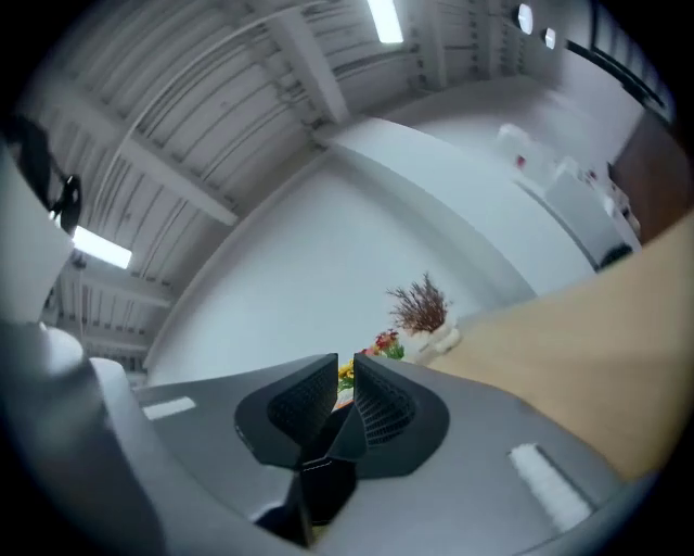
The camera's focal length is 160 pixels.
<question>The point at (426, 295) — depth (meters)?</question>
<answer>Roughly 0.518 m.</answer>
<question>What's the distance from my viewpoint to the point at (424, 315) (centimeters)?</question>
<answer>Its depth is about 51.4 cm.</answer>
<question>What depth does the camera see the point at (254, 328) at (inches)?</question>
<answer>Maybe 48.0 in.</answer>
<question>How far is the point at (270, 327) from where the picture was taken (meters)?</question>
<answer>1.182 m or so.</answer>
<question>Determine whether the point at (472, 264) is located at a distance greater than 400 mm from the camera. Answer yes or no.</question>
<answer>yes</answer>
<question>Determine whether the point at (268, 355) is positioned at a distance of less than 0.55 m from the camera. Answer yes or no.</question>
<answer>no</answer>
